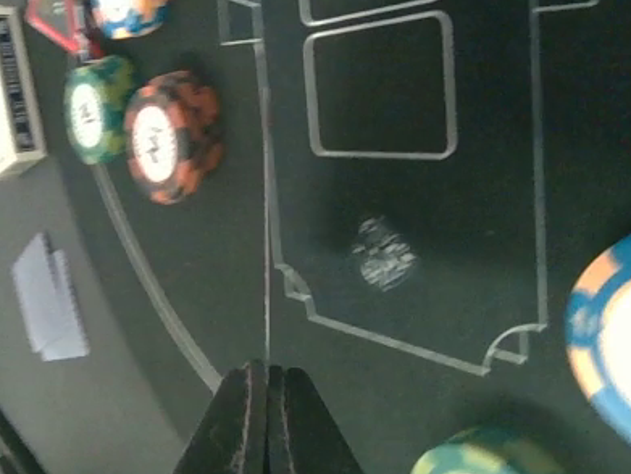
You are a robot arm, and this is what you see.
Camera distance of the spot at pixel (x=551, y=170)? About 13.0 cm.
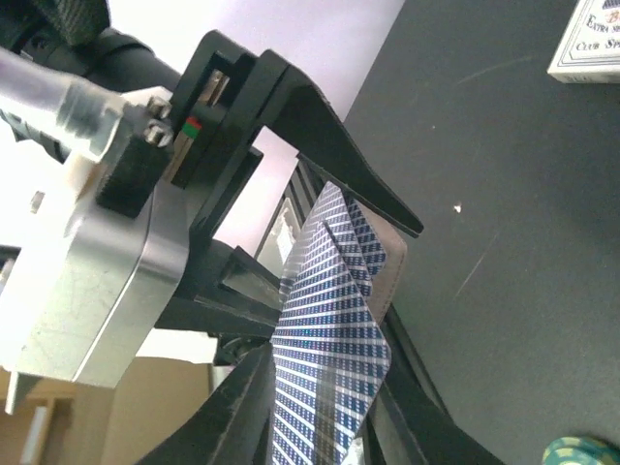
Camera distance of the spot at pixel (x=357, y=41)? About 51.7 cm.
